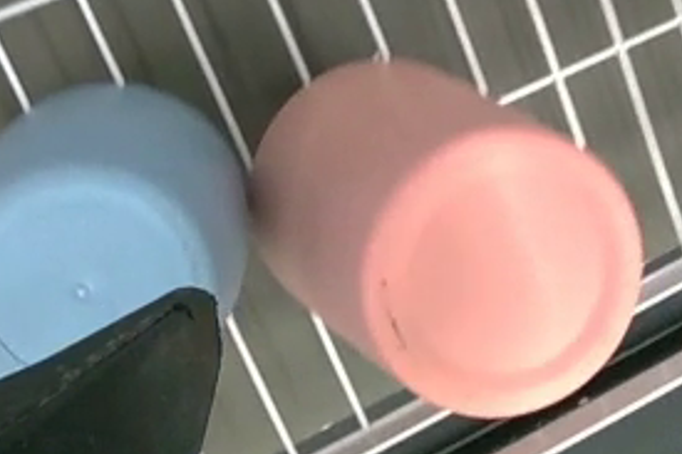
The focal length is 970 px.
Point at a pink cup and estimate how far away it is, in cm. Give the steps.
Pixel: (462, 244)
Edge pixels: (370, 355), (519, 112)
Size in pixels = √((519 − 370)² + (355 − 112)²) = 285 px
Physical size ≈ 5.8 cm
Depth = focal length × physical size / size in pixels = 970 × 5.8 / 285 = 19.7 cm
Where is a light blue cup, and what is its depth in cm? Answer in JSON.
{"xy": [105, 207], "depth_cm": 19.4}
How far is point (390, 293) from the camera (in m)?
0.189
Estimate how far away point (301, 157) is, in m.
0.257
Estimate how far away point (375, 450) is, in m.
0.332
